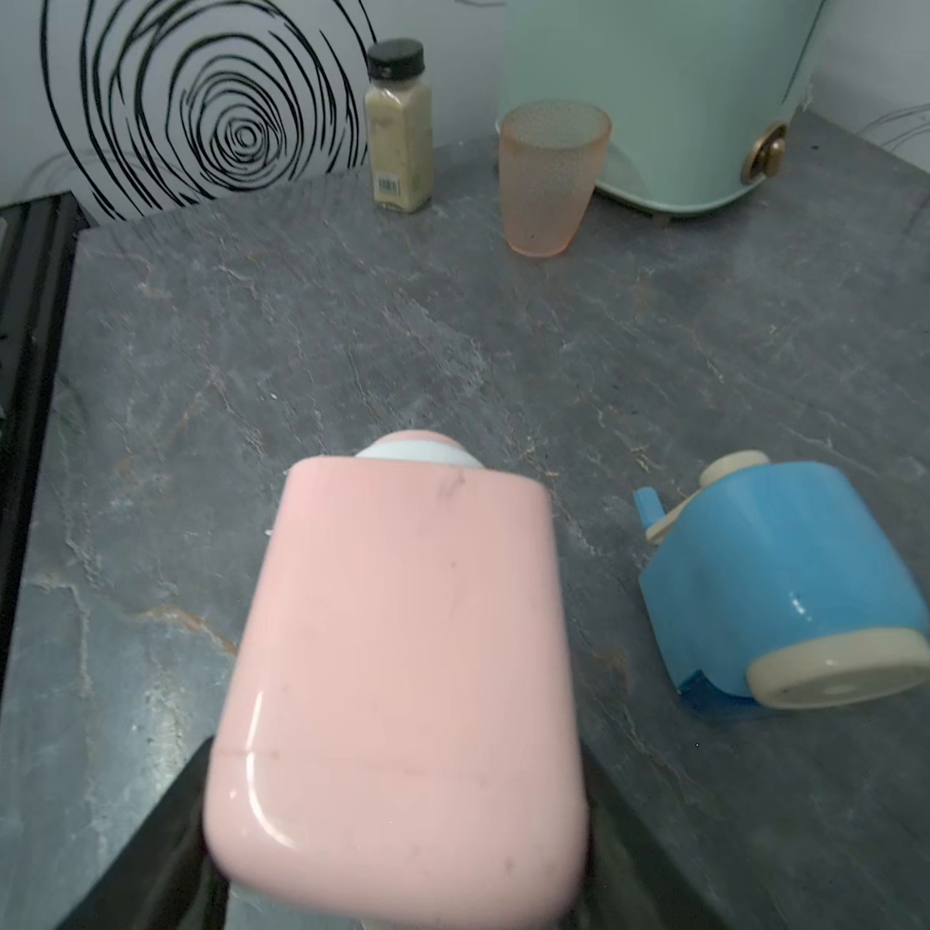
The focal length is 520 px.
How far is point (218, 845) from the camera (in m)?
0.07
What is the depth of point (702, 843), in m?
0.19
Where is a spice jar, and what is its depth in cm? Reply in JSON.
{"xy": [397, 101], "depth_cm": 38.9}
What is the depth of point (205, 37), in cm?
47.1
